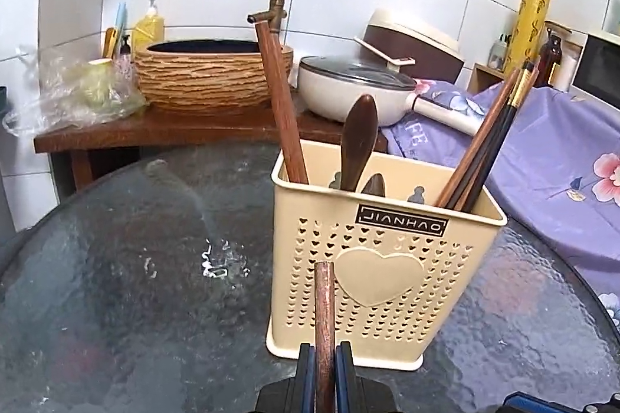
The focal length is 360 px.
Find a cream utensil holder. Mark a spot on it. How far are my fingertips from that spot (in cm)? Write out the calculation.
Where the fingertips would meet: pixel (326, 353), depth ≈ 13.1 cm
Cream utensil holder: pixel (405, 311), depth ≈ 25.3 cm
Forward = object depth - fingertip depth = 25.3 - 13.1 = 12.2 cm
Right of the fingertips ≈ 5.6 cm
Down from the fingertips ≈ 0.3 cm
Total distance = √(forward² + right² + down²) = √(12.2² + 5.6² + 0.3²) = 13.4 cm
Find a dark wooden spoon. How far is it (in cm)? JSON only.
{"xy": [361, 128], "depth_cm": 14.6}
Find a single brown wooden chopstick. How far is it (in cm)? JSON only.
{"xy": [325, 288], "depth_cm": 14.0}
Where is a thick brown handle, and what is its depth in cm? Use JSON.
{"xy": [281, 99], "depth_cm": 19.9}
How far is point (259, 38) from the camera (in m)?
0.181
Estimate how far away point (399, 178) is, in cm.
25.8
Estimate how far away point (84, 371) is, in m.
0.235
